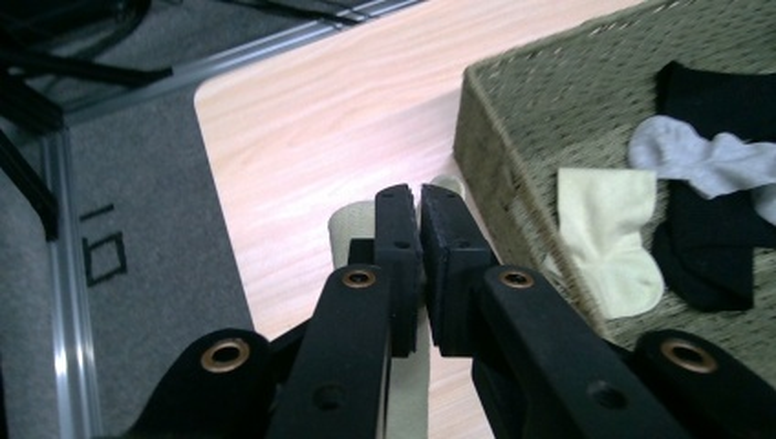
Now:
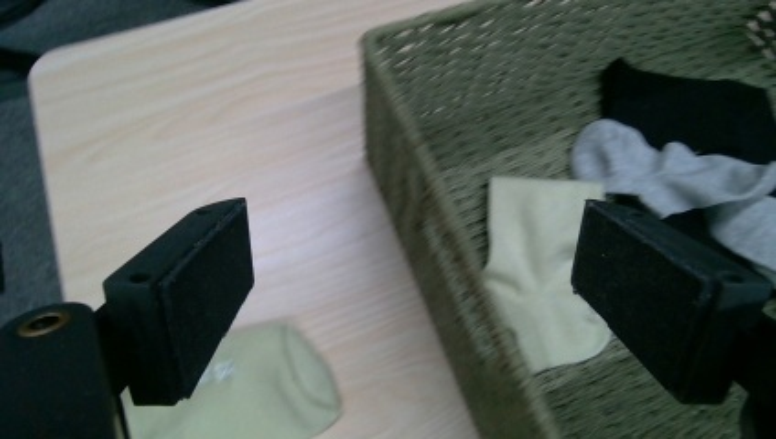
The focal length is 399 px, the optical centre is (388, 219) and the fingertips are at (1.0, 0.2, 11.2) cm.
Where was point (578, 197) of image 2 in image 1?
[633, 183]
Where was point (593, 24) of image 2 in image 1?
[648, 39]
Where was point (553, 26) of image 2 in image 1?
[612, 45]
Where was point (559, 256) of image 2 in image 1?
[618, 231]
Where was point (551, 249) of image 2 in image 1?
[611, 225]
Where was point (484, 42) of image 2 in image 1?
[555, 63]
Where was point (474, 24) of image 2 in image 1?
[549, 52]
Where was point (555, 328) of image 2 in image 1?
[614, 288]
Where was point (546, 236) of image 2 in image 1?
[606, 215]
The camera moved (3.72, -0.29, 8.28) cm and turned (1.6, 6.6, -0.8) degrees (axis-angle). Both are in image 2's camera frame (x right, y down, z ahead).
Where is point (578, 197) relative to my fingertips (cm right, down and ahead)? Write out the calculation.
Same point in image 1: (633, 183)
Lens distortion: small
Without the rotation = (633, 183) rotated by (-1.6, -6.6, 0.8) degrees = (574, 199)
Disparity in x = 574 − 578 = -4 px, too small to triangulate
Depth by eye ≈ 28.3 cm
Right of the camera = (x − centre x) × depth ÷ focal length = (578 − 388) × 28.3 ÷ 399 = 13.5 cm
Down from the camera = (y − centre y) × depth ÷ focal length = (197 − 219) × 28.3 ÷ 399 = -1.6 cm
Offset = (right, down, depth) − fingertips = (13.5, -1.6, 28.3) − (1.0, 0.2, 11.2) = (12.5, -1.8, 17.1) cm
Is that point where the fingertips would close? no
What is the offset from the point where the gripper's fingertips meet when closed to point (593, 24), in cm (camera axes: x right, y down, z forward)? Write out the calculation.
Same point in image 1: (648, 39)
Lens distortion: small
Without the rotation = (648, 39) rotated by (-1.6, -6.6, 0.8) degrees = (587, 66)
Disparity in y = 66 − 24 = 42 px
Pixels from centre = 66 − 219 = -153 px
Depth = (focal length × move down − pixels from centre × move ahead) ÷ disparity = (399 × (-0.29) − (-153) × 8.28) ÷ 42 = (-115.71 − (-1266.84)) ÷ 42 = 1151.13 ÷ 42 = 27.4 cm
Right of the camera ≈ 14.3 cm
Down from the camera ≈ -13.6 cm
Offset = (right, down, depth) − fingertips = (14.3, -13.6, 27.4) − (1.0, 0.2, 11.2) = (13.3, -13.8, 16.2) cm
Is that point where the fingertips would close? no
